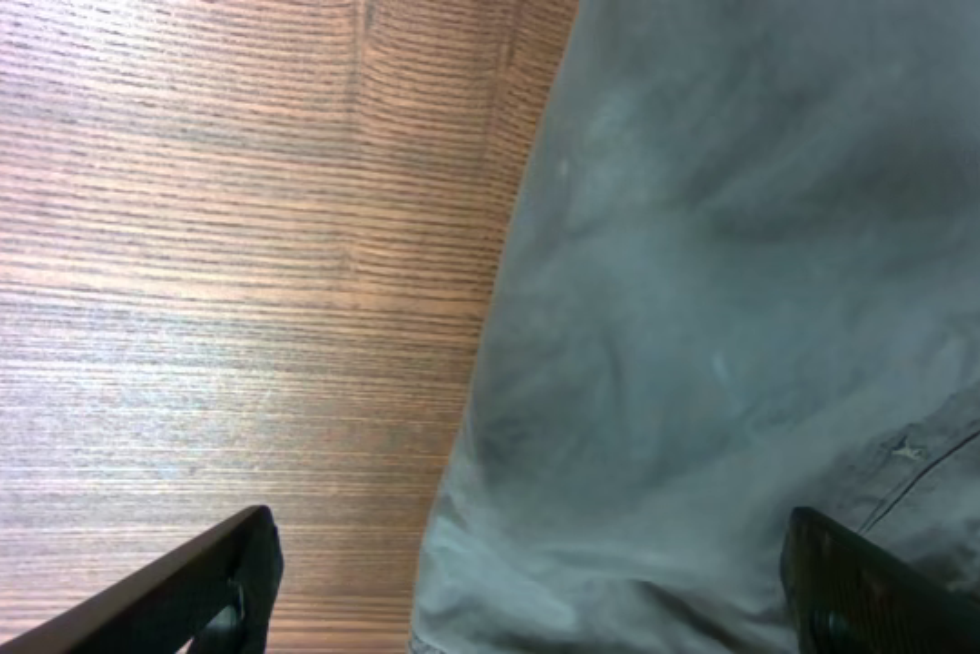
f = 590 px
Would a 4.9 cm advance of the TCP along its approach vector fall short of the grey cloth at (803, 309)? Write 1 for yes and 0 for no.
1
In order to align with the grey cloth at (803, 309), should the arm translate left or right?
Looks like right.
